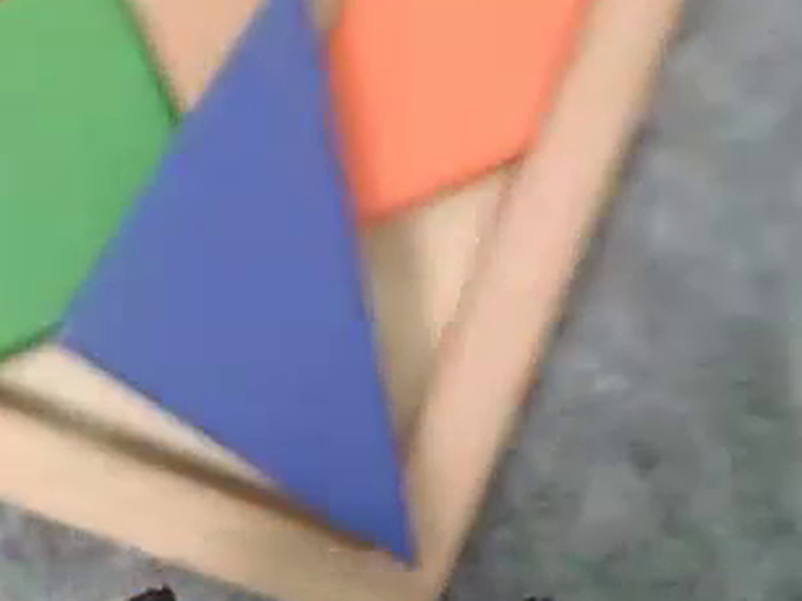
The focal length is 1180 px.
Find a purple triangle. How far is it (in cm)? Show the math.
Position in the image: (233, 293)
Edge pixels: (68, 311), (361, 257)
Apparent size = √((361 − 68)² + (311 − 257)²) = 298 px
Actual size ≈ 3.3 cm
Depth = focal length × actual size / apparent size = 1180 × 3.3 / 298 = 13.1 cm
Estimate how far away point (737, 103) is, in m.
0.149
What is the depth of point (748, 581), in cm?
15.7
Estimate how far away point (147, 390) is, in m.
0.135
